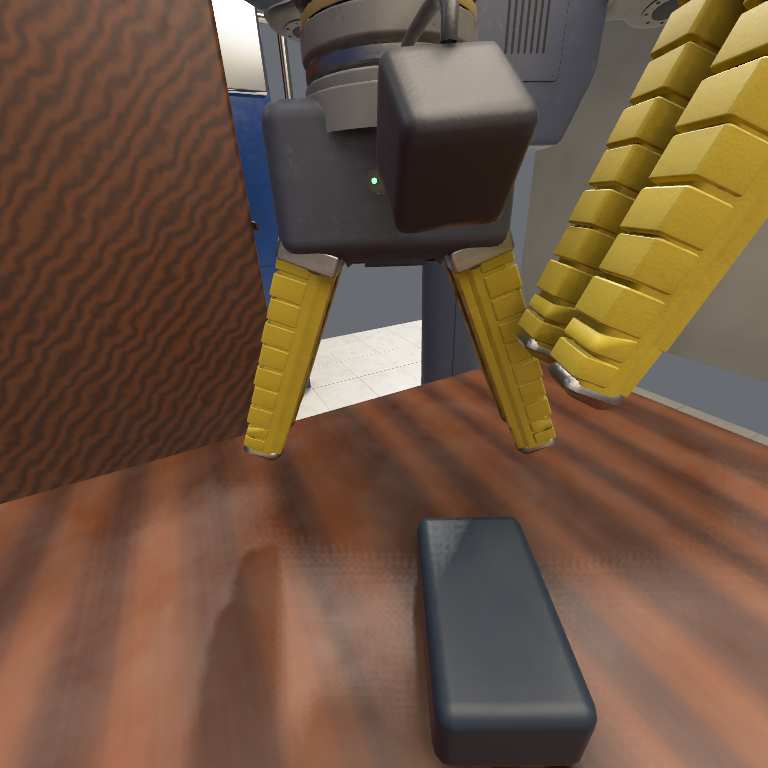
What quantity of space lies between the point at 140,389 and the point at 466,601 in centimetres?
117.7

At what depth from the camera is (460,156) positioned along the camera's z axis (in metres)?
0.064

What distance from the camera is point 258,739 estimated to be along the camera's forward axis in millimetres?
137

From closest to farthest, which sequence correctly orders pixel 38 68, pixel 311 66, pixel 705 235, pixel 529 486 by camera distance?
pixel 705 235
pixel 311 66
pixel 529 486
pixel 38 68

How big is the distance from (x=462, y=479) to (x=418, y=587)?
88 millimetres

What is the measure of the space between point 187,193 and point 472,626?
1.123 metres

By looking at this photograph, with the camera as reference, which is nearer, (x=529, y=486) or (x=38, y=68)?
(x=529, y=486)

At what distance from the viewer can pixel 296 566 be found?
202 mm

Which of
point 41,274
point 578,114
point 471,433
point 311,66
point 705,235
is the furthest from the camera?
point 578,114

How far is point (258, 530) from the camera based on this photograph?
0.738ft

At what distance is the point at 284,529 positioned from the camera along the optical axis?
0.225 metres

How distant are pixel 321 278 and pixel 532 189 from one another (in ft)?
11.846

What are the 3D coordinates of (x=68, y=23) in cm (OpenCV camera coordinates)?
(-63.6, -72.6, 74.7)

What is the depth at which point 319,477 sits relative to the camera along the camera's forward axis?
26.6 cm

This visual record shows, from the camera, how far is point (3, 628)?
0.582 feet

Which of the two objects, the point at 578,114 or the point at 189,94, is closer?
the point at 189,94

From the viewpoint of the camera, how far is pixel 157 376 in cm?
107.3

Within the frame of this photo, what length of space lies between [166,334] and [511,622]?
44.95 inches

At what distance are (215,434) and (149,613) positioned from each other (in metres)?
1.131

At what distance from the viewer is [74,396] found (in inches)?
39.24

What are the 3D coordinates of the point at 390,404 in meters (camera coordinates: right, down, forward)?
(0.006, 0.020, 0.356)

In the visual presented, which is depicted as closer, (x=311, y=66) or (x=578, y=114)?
(x=311, y=66)

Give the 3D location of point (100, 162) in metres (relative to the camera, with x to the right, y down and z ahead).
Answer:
(-0.647, -0.505, 0.846)
